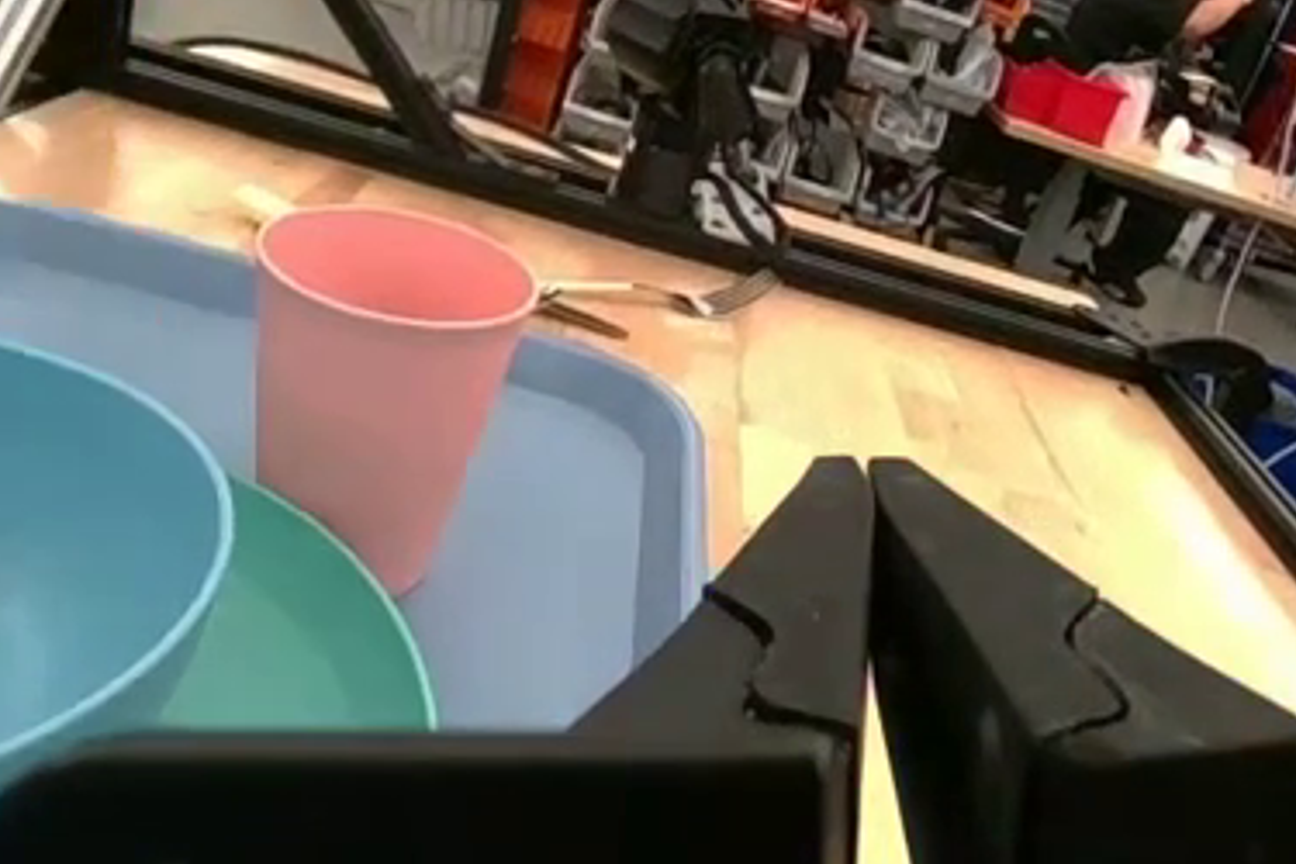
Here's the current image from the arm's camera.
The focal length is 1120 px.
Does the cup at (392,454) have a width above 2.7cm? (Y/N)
Y
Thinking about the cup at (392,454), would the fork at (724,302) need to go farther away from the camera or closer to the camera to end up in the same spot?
closer
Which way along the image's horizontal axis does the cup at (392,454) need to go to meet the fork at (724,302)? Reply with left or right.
right
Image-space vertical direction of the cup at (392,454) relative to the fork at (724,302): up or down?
down
